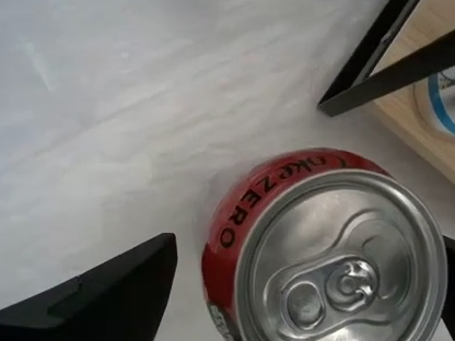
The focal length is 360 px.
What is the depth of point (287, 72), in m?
0.20
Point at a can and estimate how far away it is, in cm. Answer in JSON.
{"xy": [324, 263], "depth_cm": 8.1}
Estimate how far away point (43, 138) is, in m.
0.18
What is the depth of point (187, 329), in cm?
19.7
